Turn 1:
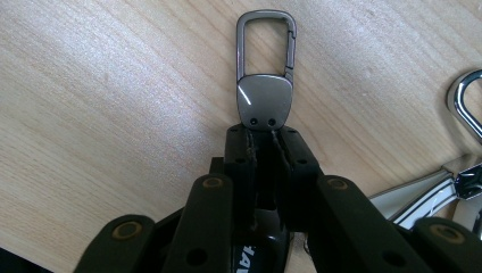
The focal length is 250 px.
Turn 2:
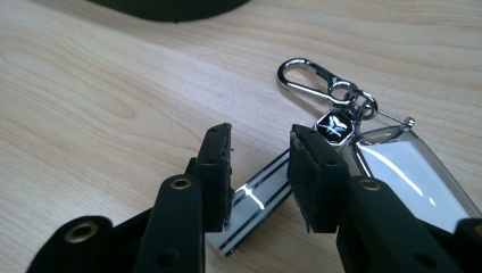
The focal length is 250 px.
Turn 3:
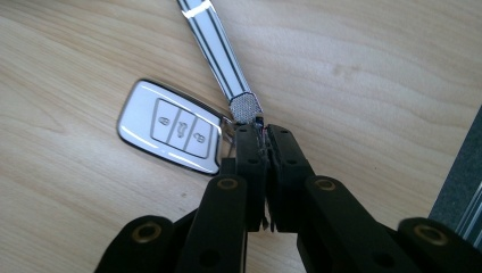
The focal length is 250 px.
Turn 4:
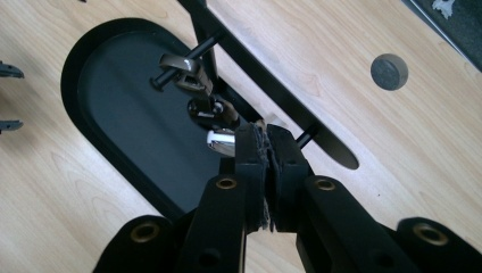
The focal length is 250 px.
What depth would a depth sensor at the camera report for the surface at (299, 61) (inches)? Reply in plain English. Roughly 12.6 inches.
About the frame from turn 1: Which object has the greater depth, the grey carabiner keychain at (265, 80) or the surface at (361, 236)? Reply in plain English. It's the grey carabiner keychain at (265, 80).
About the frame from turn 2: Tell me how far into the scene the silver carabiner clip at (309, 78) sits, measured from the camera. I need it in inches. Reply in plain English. 5.7 inches, roughly.
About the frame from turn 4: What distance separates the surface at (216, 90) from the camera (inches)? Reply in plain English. About 12.0 inches.
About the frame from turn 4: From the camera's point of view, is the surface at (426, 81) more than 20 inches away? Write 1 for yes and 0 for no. 0
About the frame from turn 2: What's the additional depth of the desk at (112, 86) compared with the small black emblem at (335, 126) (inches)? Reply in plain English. Around 0.9 inches, I think.
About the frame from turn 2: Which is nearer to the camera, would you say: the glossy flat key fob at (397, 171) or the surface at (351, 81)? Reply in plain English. The glossy flat key fob at (397, 171) is nearer.
